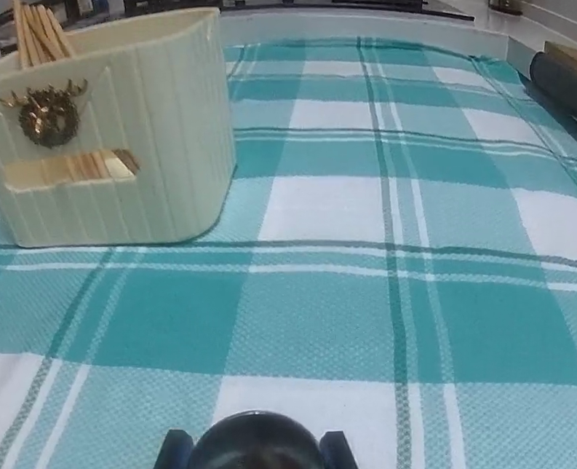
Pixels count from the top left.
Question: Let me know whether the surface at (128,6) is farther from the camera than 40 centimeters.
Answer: Yes.

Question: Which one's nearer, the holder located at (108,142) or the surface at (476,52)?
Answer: The holder located at (108,142).

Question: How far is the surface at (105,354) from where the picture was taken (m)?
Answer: 0.199 meters.

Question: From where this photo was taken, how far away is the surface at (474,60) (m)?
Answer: 0.634 meters.

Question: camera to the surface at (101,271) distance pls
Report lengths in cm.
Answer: 25.0 centimeters.

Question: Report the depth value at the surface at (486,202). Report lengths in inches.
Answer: 11.8 inches.

